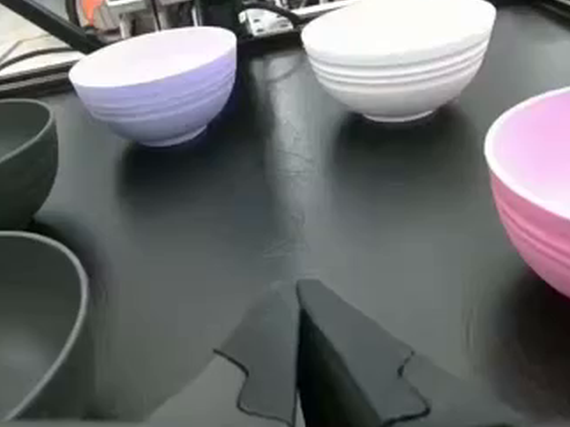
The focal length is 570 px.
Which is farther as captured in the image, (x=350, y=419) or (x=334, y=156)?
(x=334, y=156)

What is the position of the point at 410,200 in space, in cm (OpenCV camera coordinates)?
(8.1, -0.9, 38.0)

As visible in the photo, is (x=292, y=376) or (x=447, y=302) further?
(x=447, y=302)

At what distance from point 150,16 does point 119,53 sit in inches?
67.41

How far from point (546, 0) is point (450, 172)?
0.384 meters

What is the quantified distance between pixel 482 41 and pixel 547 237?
0.240 meters

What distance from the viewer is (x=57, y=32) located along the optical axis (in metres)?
0.676

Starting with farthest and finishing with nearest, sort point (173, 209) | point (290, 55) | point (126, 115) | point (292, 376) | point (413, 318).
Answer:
point (290, 55)
point (126, 115)
point (173, 209)
point (413, 318)
point (292, 376)

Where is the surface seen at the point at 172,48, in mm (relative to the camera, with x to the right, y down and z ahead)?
(-113, -164, 554)

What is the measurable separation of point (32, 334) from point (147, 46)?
1.154 ft

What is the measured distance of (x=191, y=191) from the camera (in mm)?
430

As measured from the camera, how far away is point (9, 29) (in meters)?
3.708

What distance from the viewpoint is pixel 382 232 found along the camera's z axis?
355 millimetres

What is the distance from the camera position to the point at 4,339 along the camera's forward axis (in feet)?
0.947

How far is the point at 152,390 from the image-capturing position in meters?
0.272

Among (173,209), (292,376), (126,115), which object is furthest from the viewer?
(126,115)

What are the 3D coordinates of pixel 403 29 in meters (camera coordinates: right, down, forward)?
(0.103, -0.163, 0.511)

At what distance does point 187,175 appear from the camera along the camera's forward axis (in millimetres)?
453

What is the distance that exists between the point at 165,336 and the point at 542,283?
197 millimetres

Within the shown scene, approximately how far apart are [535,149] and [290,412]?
0.284 meters

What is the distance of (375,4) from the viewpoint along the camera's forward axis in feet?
1.698

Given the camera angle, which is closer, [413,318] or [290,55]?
[413,318]

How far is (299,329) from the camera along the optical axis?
84mm
